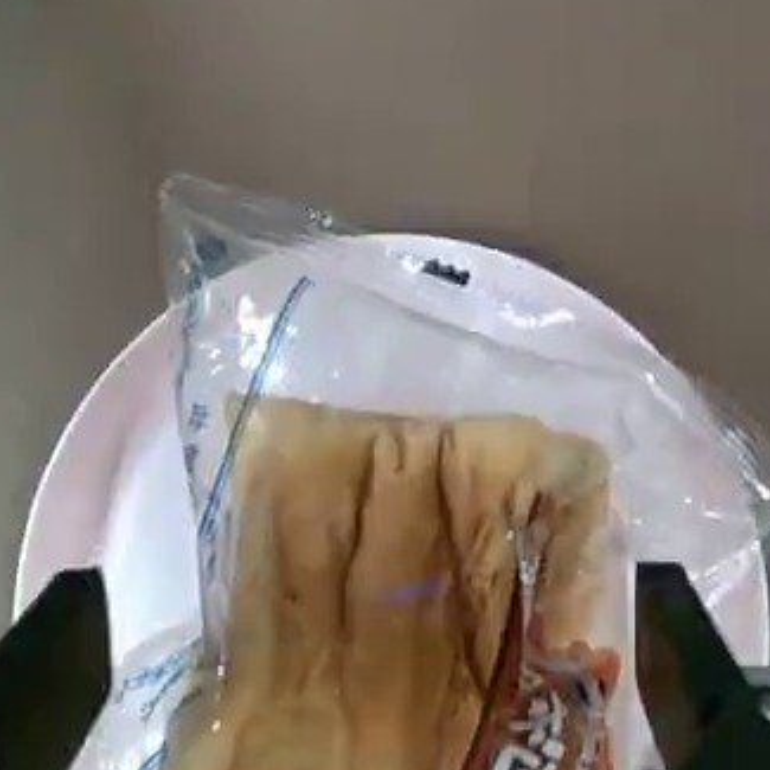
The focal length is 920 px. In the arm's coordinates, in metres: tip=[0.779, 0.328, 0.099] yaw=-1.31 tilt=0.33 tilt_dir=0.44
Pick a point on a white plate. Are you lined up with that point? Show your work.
White plate: pixel (107, 489)
Spot straight below the gripper: (386, 565)
Error right in the picture ≈ -0.082 m
Error up in the picture ≈ 0.010 m
Picture right, in the arm's axes = (cos(yaw), sin(yaw)) = (cos(-1.31), sin(-1.31)) = (0.258, -0.966)
Picture up, in the arm's axes = (-sin(yaw), cos(yaw)) = (0.966, 0.258)
Move = error right × picture right + error up × picture up = -0.082 × (0.258, -0.966) + 0.010 × (0.966, 0.258) = (-0.011, 0.082) m
Target = tip + move = (0.779, 0.328) + (-0.011, 0.082) = (0.768, 0.410) m
Length of the move = √((-0.011)² + 0.082²) = 0.083 m
Lined up (within 0.02 m)? 0.083 ≥ 0.02, so no
